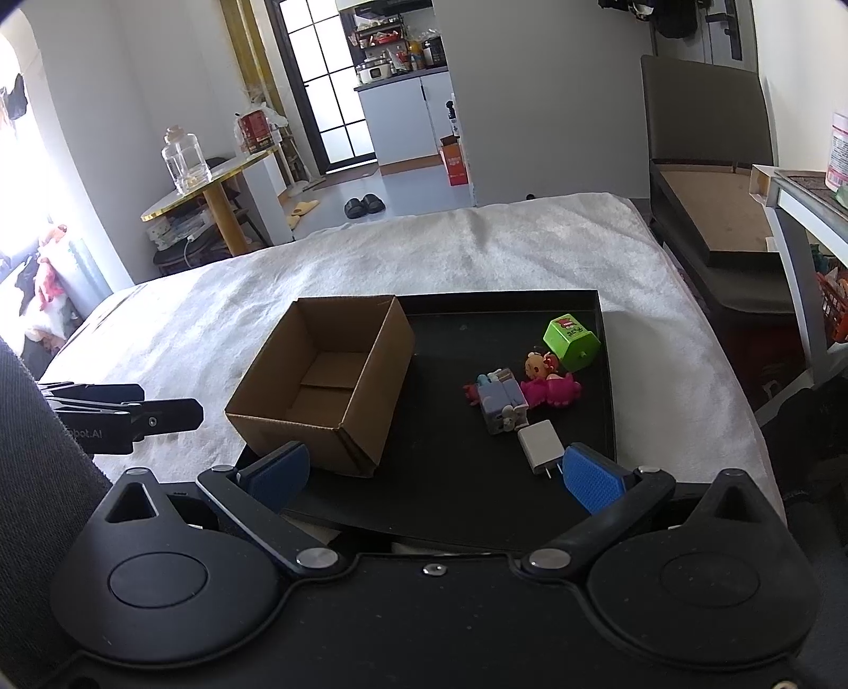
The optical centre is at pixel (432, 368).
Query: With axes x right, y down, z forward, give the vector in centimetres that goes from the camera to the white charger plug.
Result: (10.3, 9.5, 36.8)
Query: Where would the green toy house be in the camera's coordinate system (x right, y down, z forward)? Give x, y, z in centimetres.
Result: (15.0, -0.8, 41.3)
